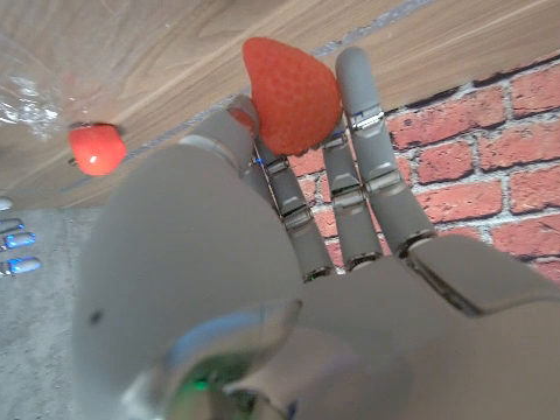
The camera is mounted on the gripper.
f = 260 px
Where along the depth axis is the surface at column 504, row 207, counting from the camera? Roughly is fine.
Around 16 inches
Depth of the surface at column 517, row 156 from the viewer? Roughly is fine.
Around 16 inches
What is the range offset of the surface at column 48, row 351 behind the surface at column 72, row 125? Roughly is fine.
Around 15 inches
what depth is the surface at column 27, row 366 at
Roughly is fine.
Around 26 inches
Checking: how far is the surface at column 14, row 397 from my camera right now? Roughly is fine.
Around 25 inches
Let me know the depth of the surface at column 503, row 216. Roughly is fine.
Around 16 inches
What is the Euclidean distance between the surface at column 48, row 351 and the surface at column 14, row 397? Roughly is fine.
Around 4 inches
